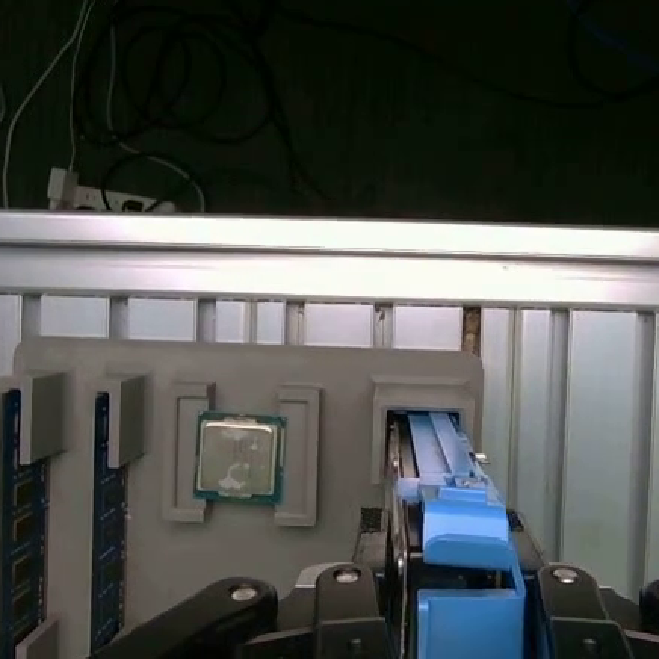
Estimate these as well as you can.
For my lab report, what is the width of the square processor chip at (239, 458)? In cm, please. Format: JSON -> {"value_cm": 3.6}
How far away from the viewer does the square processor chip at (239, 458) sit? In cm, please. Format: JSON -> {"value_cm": 24.8}
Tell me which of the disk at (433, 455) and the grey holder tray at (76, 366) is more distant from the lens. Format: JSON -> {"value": "grey holder tray"}
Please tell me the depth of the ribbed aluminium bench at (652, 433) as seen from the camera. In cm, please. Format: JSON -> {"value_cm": 27.2}
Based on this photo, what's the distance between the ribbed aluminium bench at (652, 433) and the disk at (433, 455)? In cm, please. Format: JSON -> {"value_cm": 14.4}
